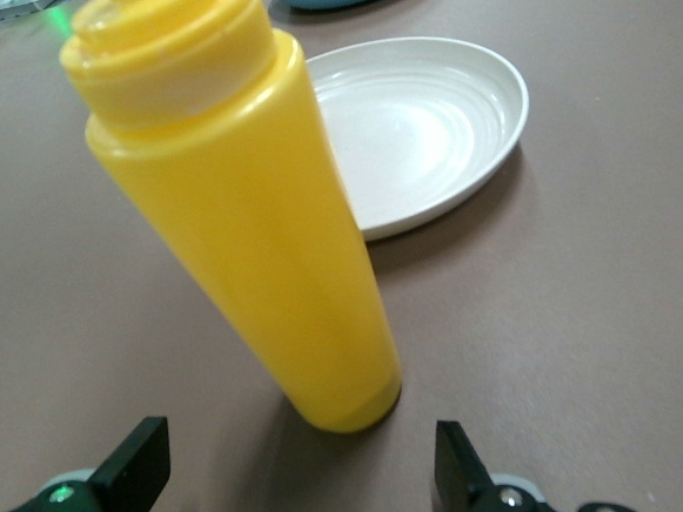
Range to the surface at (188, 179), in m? ~0.083 m
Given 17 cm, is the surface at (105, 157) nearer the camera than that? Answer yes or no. yes
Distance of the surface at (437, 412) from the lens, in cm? ~17.3 cm
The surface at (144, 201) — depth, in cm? ~9.0 cm
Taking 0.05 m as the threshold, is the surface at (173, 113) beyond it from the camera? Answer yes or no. yes
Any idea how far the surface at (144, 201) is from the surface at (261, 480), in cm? ~12.6 cm
